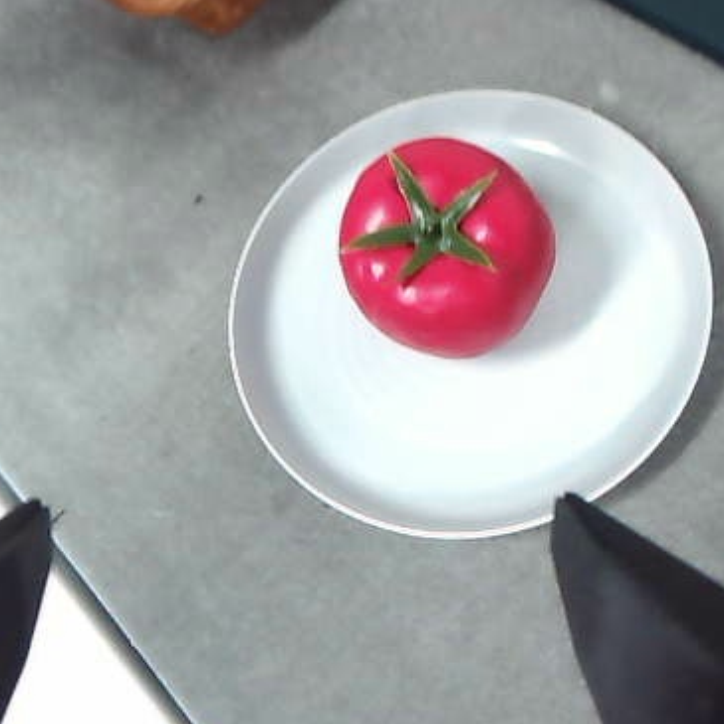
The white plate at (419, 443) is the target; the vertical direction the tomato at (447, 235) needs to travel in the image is down.
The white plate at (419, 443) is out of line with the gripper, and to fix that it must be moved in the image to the left.
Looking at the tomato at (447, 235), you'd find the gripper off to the left in this shot.
